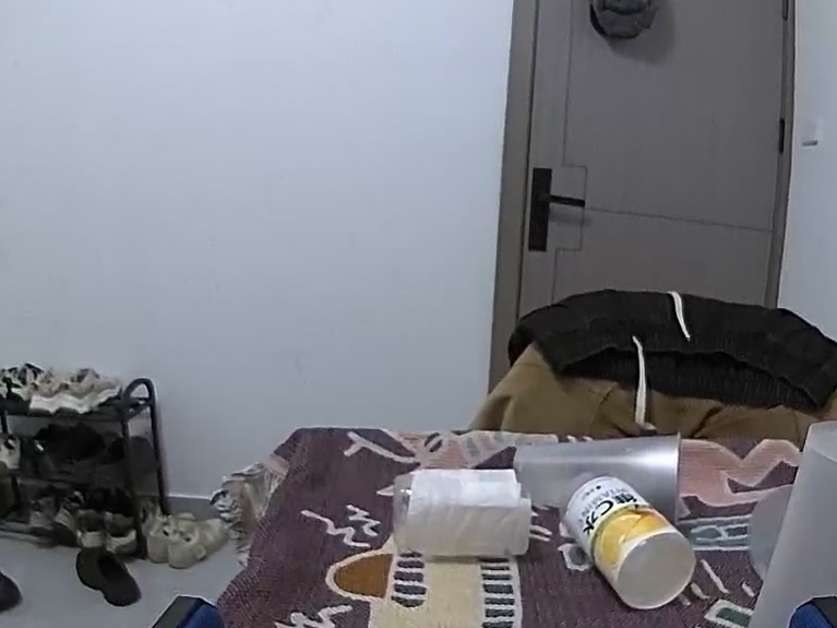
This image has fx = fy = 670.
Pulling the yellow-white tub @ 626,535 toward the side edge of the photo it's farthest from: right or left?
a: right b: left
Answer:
b
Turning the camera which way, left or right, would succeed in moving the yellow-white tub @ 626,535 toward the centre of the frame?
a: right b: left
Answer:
a
